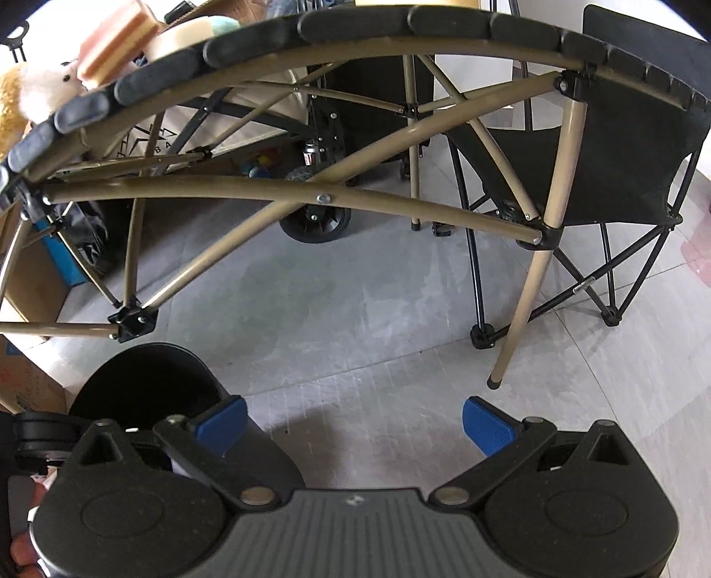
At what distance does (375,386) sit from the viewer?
53.6 centimetres

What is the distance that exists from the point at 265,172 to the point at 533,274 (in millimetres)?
921

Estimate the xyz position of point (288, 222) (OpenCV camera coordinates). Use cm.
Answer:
(-15.5, -22.2, 71.2)

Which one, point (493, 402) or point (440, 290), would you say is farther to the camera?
point (440, 290)

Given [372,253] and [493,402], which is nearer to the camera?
[493,402]

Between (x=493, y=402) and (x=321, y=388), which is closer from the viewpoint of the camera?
(x=493, y=402)

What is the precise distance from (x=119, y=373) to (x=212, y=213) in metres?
0.793

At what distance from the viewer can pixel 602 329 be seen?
0.539 m

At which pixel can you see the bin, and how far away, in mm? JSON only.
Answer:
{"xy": [146, 377], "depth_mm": 309}

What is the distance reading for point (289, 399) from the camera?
21.20 inches

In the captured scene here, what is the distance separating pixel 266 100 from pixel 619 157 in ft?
2.201

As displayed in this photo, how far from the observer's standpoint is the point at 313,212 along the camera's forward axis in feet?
2.274

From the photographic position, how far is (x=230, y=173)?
1.102m

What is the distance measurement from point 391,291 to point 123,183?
0.546m

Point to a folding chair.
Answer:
(622,156)

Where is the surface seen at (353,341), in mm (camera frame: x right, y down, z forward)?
(-8, 37, 595)

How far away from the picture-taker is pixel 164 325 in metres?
0.676

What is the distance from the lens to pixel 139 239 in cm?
29.3

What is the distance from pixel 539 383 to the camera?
49.7 cm
